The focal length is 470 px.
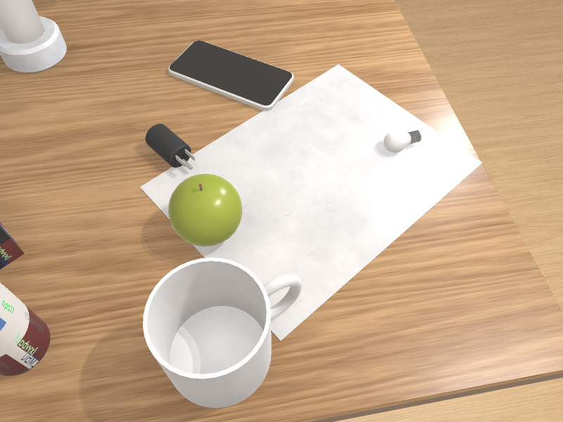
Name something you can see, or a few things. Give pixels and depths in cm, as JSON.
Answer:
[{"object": "phone", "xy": [231, 74], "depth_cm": 60.1}, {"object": "plug", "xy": [169, 146], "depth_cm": 50.4}, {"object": "mug", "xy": [214, 328], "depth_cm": 41.8}, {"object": "bulb", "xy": [400, 140], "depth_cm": 52.3}]

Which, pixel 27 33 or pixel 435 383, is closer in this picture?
pixel 435 383

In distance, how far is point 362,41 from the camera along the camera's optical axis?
2.158 feet

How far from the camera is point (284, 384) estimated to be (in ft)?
1.302

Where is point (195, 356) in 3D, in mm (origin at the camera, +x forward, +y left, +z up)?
(404, 74, -125)

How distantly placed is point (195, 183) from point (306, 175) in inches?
5.48

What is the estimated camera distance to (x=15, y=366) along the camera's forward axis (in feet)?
1.252

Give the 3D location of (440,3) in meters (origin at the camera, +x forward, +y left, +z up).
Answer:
(1.843, -0.626, 0.817)

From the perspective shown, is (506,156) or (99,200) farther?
(506,156)

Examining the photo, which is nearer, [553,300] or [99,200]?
[553,300]

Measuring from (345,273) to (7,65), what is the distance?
512 mm

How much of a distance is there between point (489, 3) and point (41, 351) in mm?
2001

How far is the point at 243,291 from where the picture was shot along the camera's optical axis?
38.8cm

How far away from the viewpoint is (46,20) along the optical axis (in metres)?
0.617

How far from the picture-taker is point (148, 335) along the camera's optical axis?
324mm

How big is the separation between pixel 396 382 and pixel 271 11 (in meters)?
0.543

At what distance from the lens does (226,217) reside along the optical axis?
429mm

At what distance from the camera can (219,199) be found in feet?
1.399
